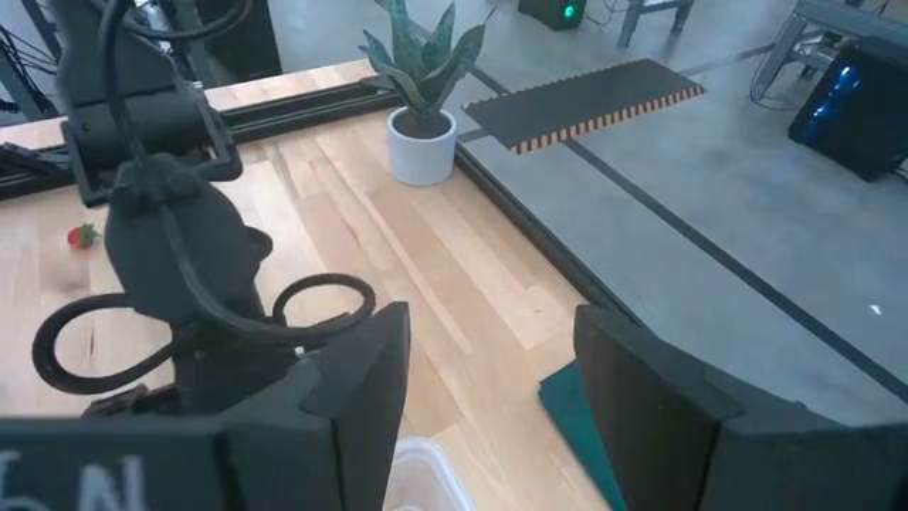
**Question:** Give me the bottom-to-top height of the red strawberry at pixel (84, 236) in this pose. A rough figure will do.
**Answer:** About 2cm

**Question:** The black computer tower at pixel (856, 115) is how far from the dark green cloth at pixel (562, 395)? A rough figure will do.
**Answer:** About 276cm

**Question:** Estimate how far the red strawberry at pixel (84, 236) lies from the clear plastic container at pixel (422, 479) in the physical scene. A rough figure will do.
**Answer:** About 49cm

